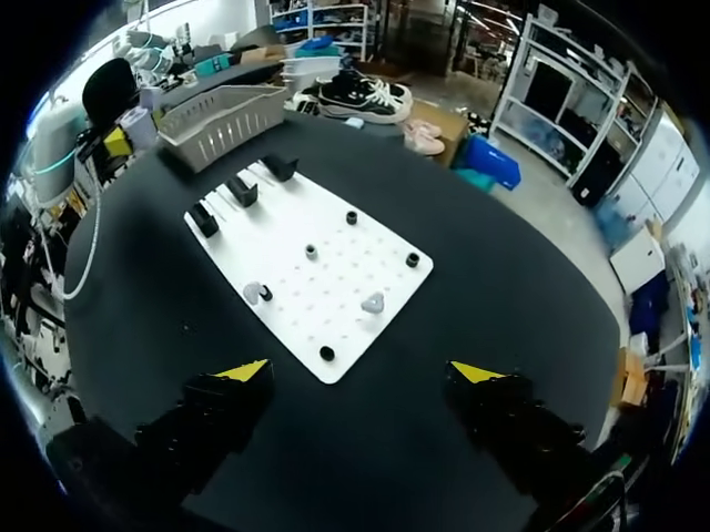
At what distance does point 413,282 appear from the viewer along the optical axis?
224 millimetres

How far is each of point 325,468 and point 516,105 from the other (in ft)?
10.837

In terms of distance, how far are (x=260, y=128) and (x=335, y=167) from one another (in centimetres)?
22.2

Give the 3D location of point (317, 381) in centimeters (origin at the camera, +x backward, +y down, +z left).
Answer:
(-18.3, 8.8, 3.6)

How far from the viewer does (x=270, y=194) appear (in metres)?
0.273

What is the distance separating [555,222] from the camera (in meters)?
1.433

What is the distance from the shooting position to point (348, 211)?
0.263 m

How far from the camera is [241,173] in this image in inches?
11.66

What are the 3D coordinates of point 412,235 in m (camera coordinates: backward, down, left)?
(-0.259, -0.049, -0.059)

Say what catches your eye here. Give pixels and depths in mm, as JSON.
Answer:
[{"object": "earbuds", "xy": [256, 294], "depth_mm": 179}, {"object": "board", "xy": [334, 266], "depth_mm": 227}]

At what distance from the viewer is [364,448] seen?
0.158 meters

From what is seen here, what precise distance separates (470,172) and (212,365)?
1.302m

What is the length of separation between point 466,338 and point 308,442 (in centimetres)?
17.3

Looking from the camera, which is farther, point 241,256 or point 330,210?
point 330,210

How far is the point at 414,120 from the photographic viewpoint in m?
0.765

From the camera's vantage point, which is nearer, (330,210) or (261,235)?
(261,235)

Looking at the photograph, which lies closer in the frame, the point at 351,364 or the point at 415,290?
the point at 351,364

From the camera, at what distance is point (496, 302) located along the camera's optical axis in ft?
0.739
